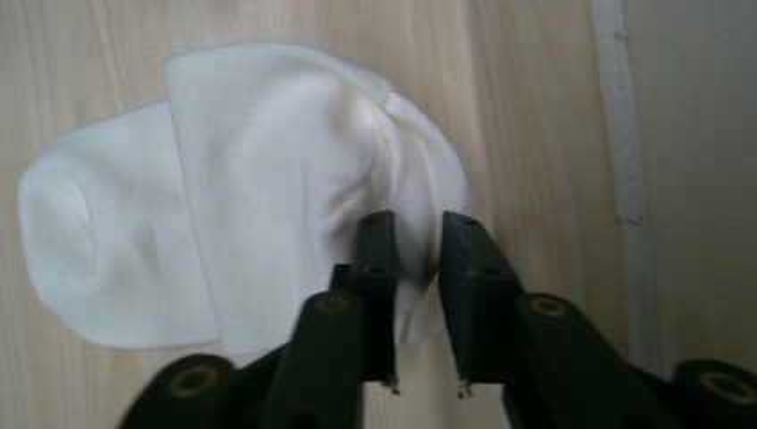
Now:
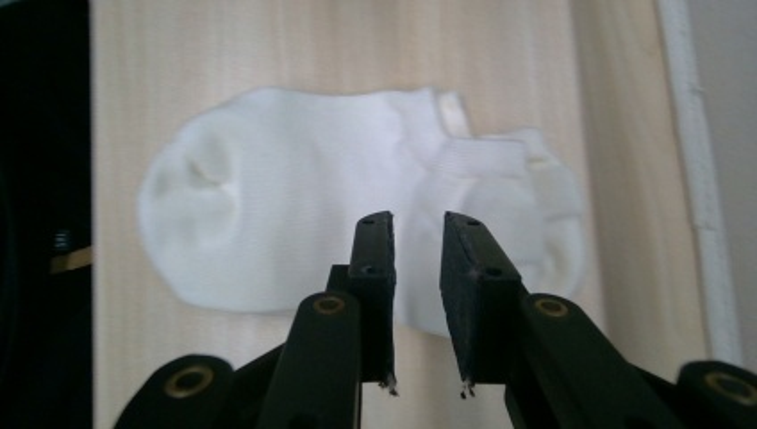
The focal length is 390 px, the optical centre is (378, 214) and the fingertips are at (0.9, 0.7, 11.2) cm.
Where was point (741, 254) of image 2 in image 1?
[664, 258]
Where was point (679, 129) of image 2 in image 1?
[601, 89]
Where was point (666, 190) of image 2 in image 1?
[584, 171]
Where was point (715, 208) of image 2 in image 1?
[639, 194]
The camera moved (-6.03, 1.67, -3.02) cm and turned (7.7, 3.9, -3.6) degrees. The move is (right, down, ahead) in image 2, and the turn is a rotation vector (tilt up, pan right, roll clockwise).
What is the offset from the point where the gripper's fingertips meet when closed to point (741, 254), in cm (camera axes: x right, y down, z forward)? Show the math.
In image 1: (664, 258)
Lens distortion: small
Corrected for the turn = (664, 258) rotated by (-7.7, -3.9, 3.6) degrees = (627, 326)
Parallax in x = 627 - 741 = -114 px
Pixels from centre = 627 - 378 = 249 px
Depth = (focal length · move right - pixels from centre · move ahead) / parallax = (390 · (-6.03) - 249 · (-3.02)) / (-114) = (-2351.7 - (-751.98)) / (-114) = -1599.72 / (-114) = 14.0 cm
Right of the camera ≈ 13.2 cm
Down from the camera ≈ 1.5 cm
Offset = (right, down, depth) - fingertips = (13.2, 1.5, 14.0) - (0.9, 0.7, 11.2) = (12.3, 0.8, 2.8) cm
Would the fingertips close on that exact spot? no
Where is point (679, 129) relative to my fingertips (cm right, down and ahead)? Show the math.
In image 1: (601, 89)
Lens distortion: small
Corrected for the turn = (601, 89) rotated by (-7.7, -3.9, 3.6) degrees = (566, 160)
Parallax in x = 566 - 679 = -113 px
Pixels from centre = 566 - 378 = 188 px
Depth = (focal length · move right - pixels from centre · move ahead) / parallax = (390 · (-6.03) - 188 · (-3.02)) / (-113) = (-2351.7 - (-567.76)) / (-113) = -1783.94 / (-113) = 15.8 cm
Right of the camera ≈ 12.4 cm
Down from the camera ≈ -3.5 cm
Offset = (right, down, depth) - fingertips = (12.4, -3.5, 15.8) - (0.9, 0.7, 11.2) = (11.5, -4.2, 4.6) cm
Would the fingertips close on that exact spot? no
